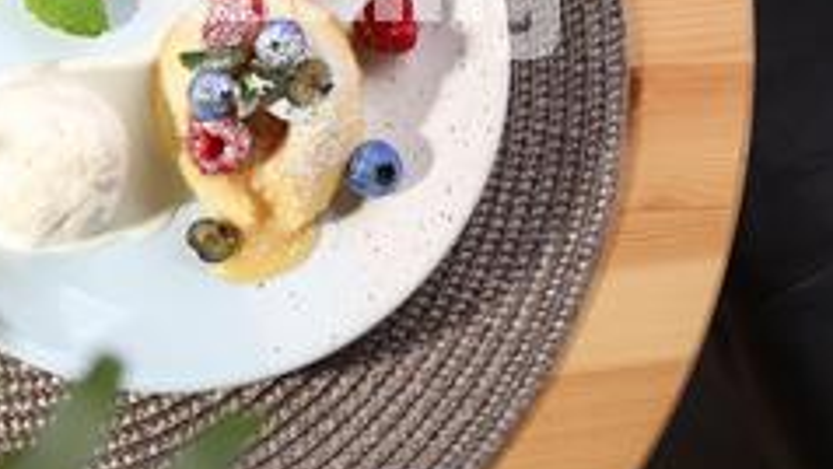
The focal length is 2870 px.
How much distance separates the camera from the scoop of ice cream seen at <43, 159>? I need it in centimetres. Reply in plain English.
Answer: Along the camera's viewing axis, the scoop of ice cream seen at <43, 159> is 105.7 cm out.
